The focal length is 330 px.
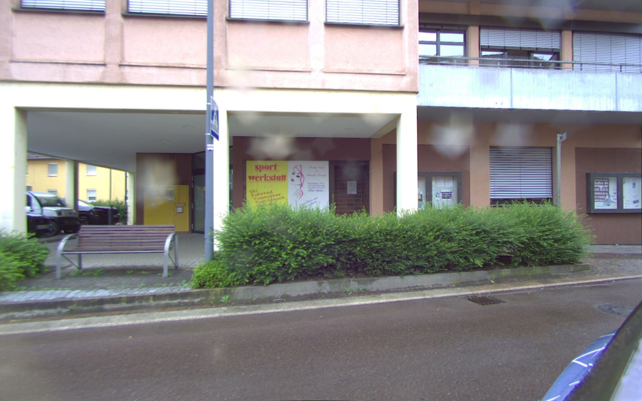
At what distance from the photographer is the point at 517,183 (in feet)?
33.5

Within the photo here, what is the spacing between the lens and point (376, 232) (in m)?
5.58

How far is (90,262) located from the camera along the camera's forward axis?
22.7 feet

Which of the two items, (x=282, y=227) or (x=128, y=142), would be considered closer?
(x=282, y=227)

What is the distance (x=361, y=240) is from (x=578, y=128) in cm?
918

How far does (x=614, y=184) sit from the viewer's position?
10446 mm

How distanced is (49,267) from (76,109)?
301cm

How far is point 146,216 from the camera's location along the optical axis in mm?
12241

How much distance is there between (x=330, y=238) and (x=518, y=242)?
12.4 feet

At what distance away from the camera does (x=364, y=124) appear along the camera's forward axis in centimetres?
834

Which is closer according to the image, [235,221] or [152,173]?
[235,221]

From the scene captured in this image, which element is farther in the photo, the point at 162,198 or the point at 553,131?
the point at 162,198

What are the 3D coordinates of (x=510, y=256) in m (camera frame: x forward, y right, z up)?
(7.17, 4.18, -1.25)

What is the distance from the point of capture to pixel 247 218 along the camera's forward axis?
517 cm

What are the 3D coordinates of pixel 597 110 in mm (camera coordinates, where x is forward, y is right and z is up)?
(9093, 7685, 2265)

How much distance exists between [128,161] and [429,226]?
14.0 meters

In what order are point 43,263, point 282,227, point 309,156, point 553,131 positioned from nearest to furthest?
1. point 282,227
2. point 43,263
3. point 309,156
4. point 553,131

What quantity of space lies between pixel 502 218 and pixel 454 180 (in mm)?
3837

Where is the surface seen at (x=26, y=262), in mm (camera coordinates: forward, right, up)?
(5598, -4896, -1065)

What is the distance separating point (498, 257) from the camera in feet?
23.9

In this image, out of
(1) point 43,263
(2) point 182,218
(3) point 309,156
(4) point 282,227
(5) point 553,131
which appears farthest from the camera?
(2) point 182,218

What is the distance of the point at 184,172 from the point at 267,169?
14.9 feet

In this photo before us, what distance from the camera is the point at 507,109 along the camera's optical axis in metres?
8.90
